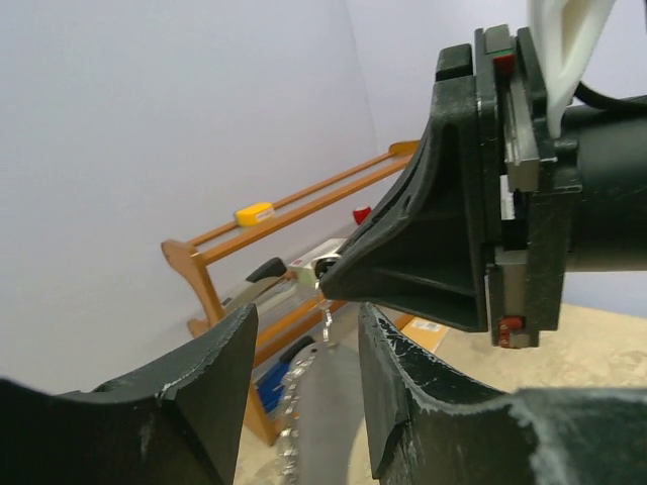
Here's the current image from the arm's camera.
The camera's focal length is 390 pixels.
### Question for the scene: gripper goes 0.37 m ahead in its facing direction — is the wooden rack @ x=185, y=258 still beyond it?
no

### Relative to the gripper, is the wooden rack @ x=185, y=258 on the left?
yes

